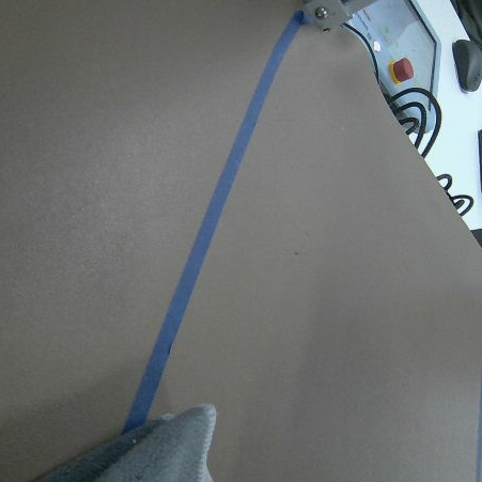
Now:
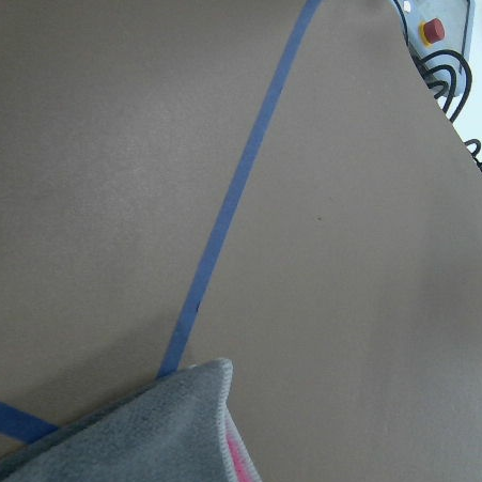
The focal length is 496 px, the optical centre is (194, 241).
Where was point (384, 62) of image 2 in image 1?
[356, 98]
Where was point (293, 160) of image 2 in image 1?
[268, 195]
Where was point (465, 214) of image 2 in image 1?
[440, 248]
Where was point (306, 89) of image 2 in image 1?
[279, 123]
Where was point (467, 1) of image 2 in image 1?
[434, 42]
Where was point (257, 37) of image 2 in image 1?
[229, 72]
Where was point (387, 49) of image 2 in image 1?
[359, 86]
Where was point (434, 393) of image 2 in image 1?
[417, 434]
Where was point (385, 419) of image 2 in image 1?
[368, 463]
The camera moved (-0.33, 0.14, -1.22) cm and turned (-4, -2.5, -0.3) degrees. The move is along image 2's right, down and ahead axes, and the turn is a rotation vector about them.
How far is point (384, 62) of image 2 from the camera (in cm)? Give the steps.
Same point in image 1: (356, 98)
Lens distortion: small
Without the rotation = (356, 98) rotated by (4, 2.5, 0.3) degrees = (385, 58)
Disparity in y = 58 - 62 = -4 px, too small to triangulate
Estimated depth ≈ 40.6 cm
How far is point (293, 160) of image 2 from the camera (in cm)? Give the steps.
Same point in image 1: (268, 195)
Lens distortion: small
Without the rotation = (268, 195) rotated by (4, 2.5, 0.3) degrees = (291, 160)
Disparity in x = 291 - 293 = -2 px, too small to triangulate
Estimated depth ≈ 32.5 cm
